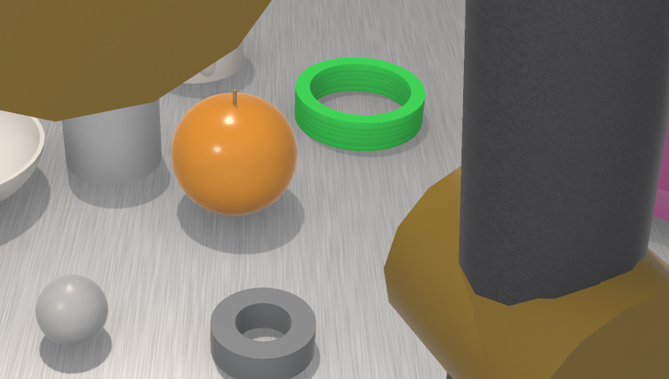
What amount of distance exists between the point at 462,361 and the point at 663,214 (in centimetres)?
34.6

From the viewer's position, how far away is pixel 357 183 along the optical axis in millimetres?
786

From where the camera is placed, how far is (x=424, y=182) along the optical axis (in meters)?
0.791

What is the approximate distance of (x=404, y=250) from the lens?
478mm

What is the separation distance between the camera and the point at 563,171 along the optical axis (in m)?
0.384

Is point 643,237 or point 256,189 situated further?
point 256,189

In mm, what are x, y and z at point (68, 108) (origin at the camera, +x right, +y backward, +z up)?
(-55, -233, 17)

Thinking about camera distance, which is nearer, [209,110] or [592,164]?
[592,164]

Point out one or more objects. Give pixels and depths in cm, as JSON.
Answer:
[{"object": "ball", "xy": [72, 309], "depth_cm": 61.5}]

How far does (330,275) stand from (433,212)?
0.787ft

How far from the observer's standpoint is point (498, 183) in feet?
1.315

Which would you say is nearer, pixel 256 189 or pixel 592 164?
pixel 592 164

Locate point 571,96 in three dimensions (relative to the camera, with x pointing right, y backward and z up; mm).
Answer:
(76, -365, 30)

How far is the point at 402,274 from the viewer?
480 millimetres

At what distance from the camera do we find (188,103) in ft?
2.829

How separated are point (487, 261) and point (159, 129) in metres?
0.403

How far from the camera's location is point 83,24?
0.225 metres

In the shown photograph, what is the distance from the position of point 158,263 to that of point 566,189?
0.371m
